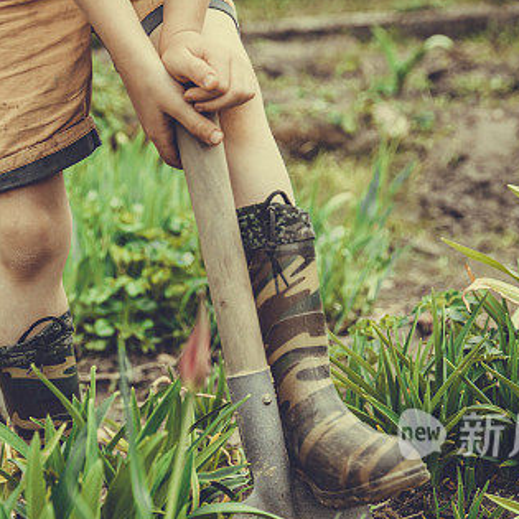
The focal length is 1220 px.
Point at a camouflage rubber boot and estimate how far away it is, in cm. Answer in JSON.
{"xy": [307, 369], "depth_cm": 137.2}
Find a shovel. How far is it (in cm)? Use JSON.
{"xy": [266, 424], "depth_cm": 133.2}
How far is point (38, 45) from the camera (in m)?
1.424
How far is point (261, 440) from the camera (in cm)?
133.3
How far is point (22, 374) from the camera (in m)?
1.551
